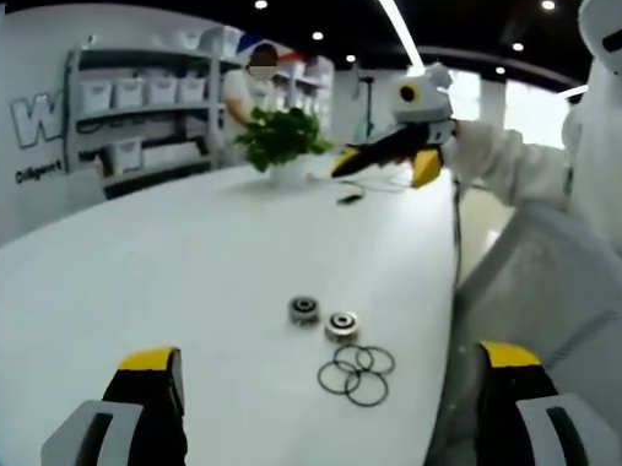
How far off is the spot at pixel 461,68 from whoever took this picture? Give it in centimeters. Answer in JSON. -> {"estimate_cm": 380.0}
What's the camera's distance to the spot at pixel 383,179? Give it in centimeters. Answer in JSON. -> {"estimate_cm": 117.8}
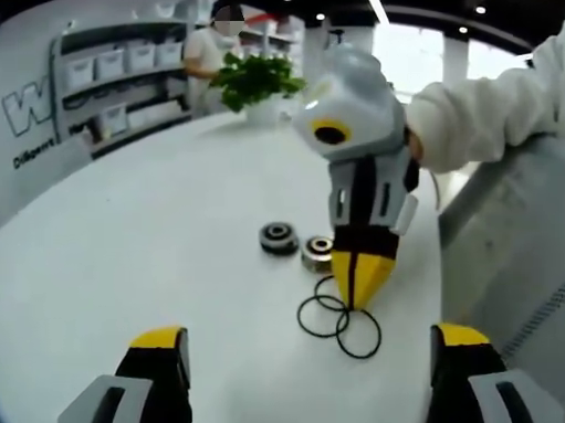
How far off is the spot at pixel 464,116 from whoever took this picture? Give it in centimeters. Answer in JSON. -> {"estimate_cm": 16.8}
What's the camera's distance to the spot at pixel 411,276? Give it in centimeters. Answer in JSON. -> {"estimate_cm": 21.0}
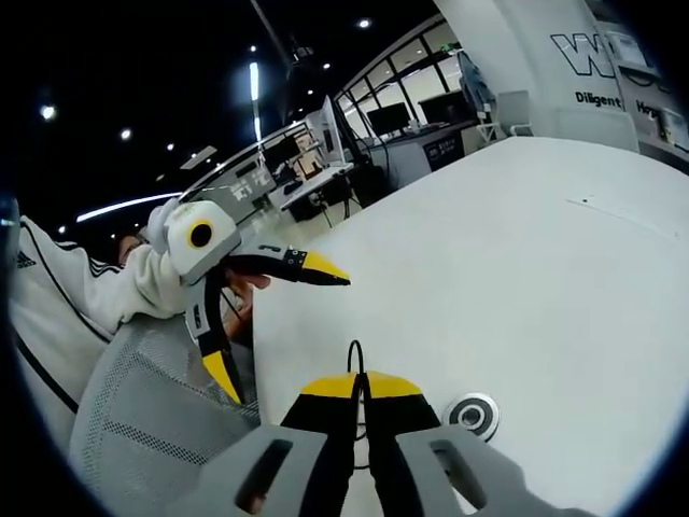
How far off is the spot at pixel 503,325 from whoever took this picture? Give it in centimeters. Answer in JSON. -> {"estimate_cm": 17.9}
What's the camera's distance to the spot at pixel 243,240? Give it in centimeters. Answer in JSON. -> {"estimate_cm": 22.6}
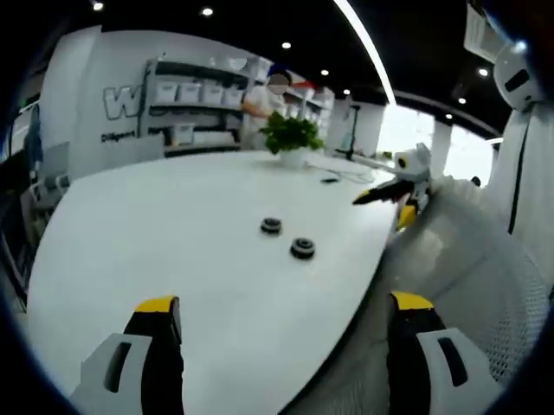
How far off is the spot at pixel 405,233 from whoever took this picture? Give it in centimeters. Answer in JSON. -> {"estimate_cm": 34.7}
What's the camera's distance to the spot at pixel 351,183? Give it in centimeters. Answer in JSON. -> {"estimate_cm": 87.5}
